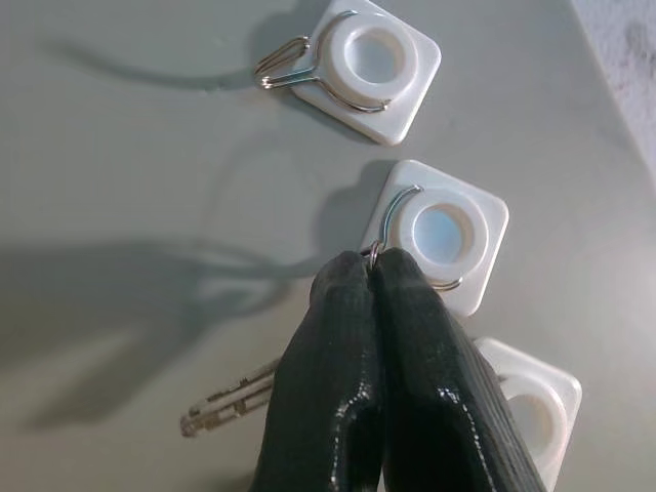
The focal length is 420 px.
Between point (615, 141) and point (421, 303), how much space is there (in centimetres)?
14.4

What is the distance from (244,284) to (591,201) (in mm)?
131

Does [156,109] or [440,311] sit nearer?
[440,311]

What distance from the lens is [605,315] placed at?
0.15 metres

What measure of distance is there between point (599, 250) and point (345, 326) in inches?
5.12

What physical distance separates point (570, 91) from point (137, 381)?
184 millimetres

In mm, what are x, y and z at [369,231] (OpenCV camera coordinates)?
(13, -3, 133)

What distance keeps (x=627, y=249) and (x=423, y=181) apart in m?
0.09

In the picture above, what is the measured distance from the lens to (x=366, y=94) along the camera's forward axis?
133 millimetres

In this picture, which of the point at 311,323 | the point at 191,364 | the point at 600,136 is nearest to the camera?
the point at 311,323

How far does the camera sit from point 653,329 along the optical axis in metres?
0.15

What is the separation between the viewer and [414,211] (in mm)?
135

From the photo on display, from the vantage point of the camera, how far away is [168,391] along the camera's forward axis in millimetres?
115

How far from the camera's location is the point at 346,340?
63 mm

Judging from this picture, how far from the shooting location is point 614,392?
142 mm

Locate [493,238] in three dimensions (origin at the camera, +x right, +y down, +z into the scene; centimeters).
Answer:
(5.4, -0.1, 13.6)

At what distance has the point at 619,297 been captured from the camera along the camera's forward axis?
5.93 inches

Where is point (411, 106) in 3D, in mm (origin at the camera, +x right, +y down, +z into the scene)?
(27, -45, 136)

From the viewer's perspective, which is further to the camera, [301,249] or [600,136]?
[600,136]

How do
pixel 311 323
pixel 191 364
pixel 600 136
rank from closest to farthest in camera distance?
pixel 311 323 < pixel 191 364 < pixel 600 136

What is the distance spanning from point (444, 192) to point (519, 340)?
5.4 centimetres

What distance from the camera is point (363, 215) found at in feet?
0.44
